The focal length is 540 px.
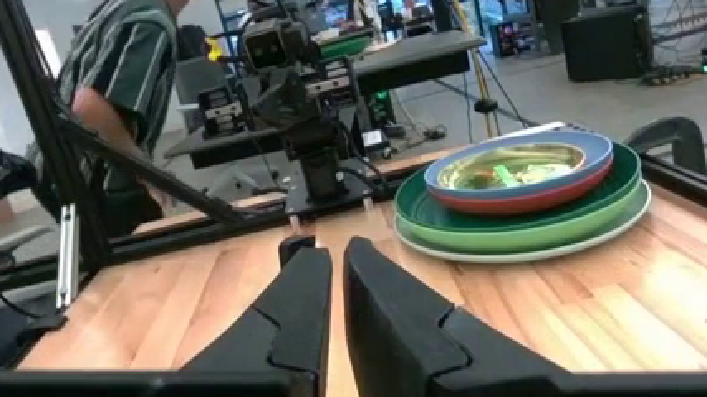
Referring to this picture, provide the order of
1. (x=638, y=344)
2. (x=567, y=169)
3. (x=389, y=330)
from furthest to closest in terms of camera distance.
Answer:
(x=567, y=169)
(x=638, y=344)
(x=389, y=330)

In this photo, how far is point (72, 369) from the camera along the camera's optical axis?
510mm

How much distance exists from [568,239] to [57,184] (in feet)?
2.15

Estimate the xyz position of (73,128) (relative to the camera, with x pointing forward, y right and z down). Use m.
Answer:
(0.704, -0.392, -0.098)

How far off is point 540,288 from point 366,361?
1.392ft

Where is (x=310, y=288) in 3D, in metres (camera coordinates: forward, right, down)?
(0.082, -0.007, 0.014)

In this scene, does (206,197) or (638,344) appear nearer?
(638,344)

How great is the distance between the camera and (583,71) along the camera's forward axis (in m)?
3.96

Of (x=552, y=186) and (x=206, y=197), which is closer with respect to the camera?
(x=552, y=186)

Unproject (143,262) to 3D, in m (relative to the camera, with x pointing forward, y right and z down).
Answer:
(0.751, -0.305, 0.092)

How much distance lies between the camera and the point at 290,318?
0.07 meters

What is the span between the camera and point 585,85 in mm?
4038

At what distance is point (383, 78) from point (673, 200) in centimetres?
67.4

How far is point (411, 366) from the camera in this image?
0.207ft

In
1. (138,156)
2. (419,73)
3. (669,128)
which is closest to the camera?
(669,128)

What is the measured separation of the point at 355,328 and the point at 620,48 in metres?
4.22

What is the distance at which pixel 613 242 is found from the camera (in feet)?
1.71

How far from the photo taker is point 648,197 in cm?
52.4

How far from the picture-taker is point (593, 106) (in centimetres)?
349.2

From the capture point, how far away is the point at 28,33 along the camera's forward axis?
0.67 metres

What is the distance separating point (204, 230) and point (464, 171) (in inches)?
14.75

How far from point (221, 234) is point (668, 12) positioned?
421.7cm

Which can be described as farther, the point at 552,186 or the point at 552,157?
the point at 552,157
